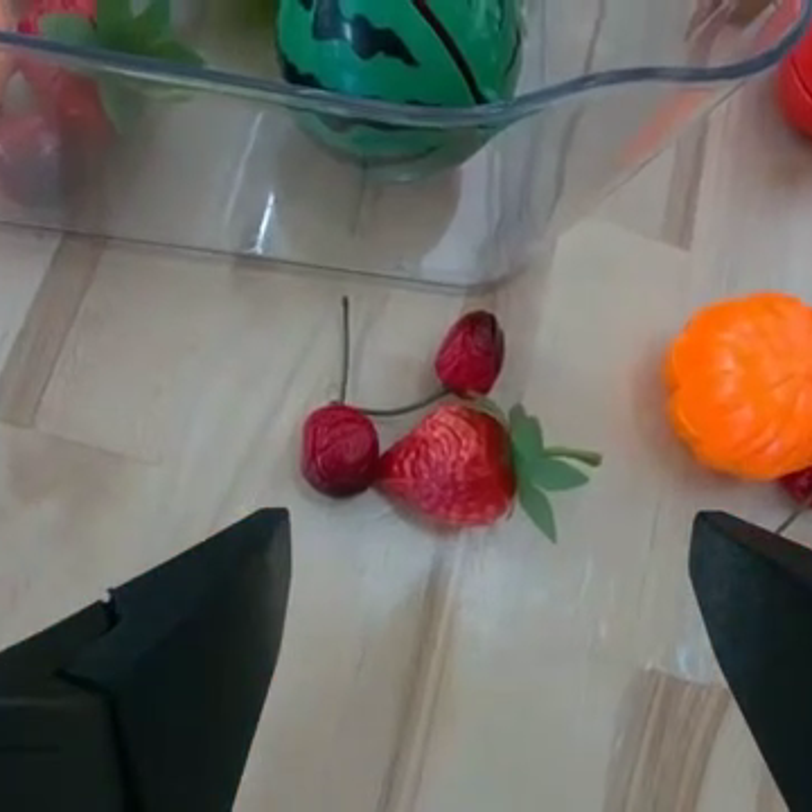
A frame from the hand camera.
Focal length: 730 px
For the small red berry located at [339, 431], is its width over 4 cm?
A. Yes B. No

B.

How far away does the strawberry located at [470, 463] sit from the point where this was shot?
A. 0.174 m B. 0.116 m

A.

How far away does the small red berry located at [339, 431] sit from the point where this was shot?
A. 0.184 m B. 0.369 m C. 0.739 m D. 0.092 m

A.

